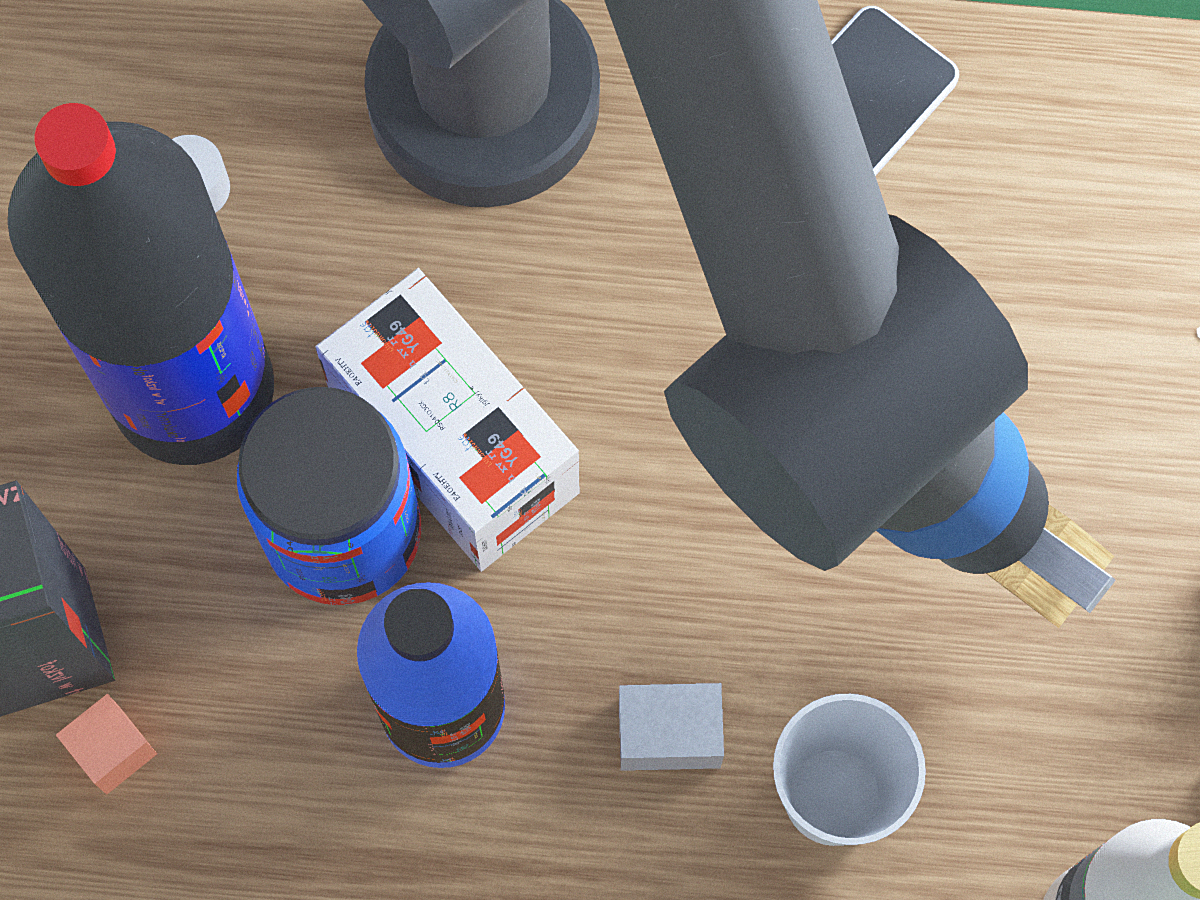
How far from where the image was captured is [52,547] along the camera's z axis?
1151mm

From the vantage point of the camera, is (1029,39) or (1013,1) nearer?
(1029,39)

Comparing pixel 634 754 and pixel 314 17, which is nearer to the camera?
pixel 634 754

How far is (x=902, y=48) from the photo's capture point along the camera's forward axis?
1334 millimetres

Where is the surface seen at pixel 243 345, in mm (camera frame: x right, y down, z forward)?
(-175, -51, 1183)

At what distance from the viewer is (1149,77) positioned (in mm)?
1339

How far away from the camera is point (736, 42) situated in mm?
857

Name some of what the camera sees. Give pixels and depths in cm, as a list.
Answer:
- cup [848,770]: 121.7 cm
- box [455,418]: 119.7 cm

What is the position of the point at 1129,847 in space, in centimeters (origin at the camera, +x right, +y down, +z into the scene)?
(23.1, 17.3, 105.3)

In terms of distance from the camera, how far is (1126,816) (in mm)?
1214

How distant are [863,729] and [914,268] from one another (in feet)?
1.118

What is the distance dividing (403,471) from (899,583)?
0.272 m

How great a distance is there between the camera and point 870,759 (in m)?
1.208

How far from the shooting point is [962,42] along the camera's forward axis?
1.345 m

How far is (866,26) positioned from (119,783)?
0.573m

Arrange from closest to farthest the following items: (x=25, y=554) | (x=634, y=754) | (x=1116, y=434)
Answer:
1. (x=25, y=554)
2. (x=634, y=754)
3. (x=1116, y=434)

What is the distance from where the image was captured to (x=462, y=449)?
3.913ft

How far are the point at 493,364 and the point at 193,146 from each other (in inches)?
8.70
